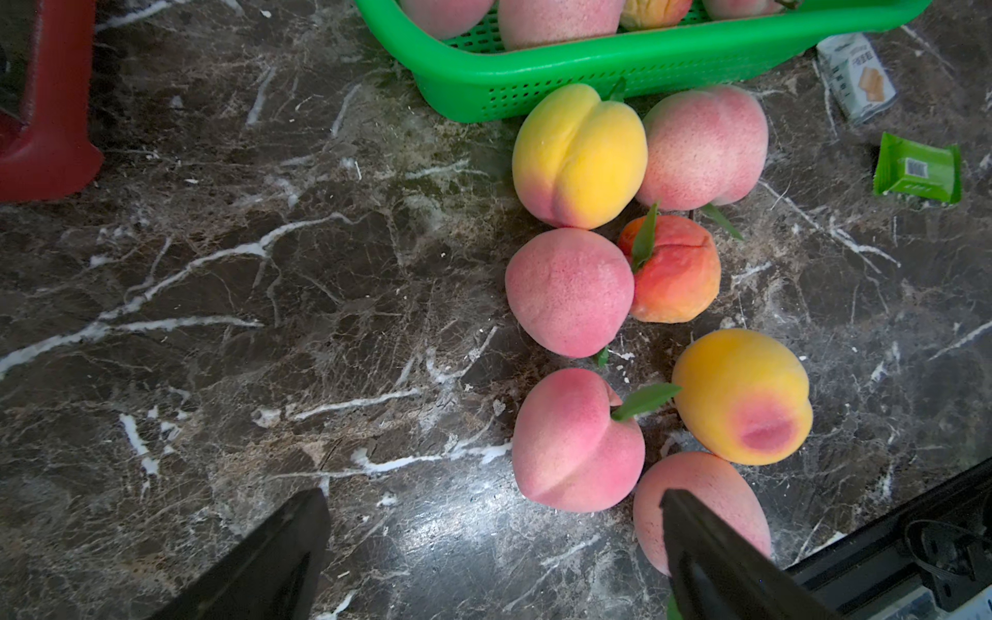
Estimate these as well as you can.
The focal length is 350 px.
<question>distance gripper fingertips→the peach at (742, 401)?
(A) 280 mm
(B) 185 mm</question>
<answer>B</answer>
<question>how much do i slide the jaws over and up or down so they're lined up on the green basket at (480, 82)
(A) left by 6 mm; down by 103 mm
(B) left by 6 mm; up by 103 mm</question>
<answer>B</answer>
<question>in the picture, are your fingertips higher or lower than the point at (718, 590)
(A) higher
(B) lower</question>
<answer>A</answer>
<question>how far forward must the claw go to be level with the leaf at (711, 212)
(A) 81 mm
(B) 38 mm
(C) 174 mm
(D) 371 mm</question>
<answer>C</answer>
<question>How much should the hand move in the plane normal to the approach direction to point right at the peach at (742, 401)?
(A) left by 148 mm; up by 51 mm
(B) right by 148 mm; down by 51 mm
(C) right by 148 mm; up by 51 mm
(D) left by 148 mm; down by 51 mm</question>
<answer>B</answer>
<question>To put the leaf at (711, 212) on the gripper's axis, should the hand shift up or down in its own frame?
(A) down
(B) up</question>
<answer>B</answer>
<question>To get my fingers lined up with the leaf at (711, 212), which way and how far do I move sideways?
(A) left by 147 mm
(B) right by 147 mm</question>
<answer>B</answer>
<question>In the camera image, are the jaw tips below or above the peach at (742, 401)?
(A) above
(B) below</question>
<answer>B</answer>
